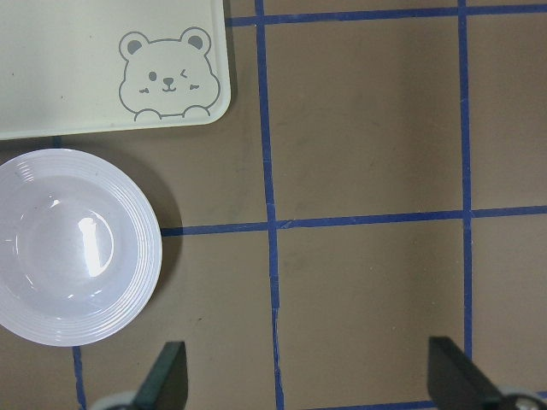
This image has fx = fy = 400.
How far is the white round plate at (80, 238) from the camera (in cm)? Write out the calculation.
Actual size ~ 22.2 cm
Edge pixels: (80, 152), (80, 344)
Size in the image = 344 - 152 = 192 px
Depth = focal length * actual size / size in the image = 400 * 22.2 / 192 = 46.2 cm
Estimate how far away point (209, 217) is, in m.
0.47
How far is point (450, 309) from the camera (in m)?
0.49
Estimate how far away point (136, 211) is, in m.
0.45
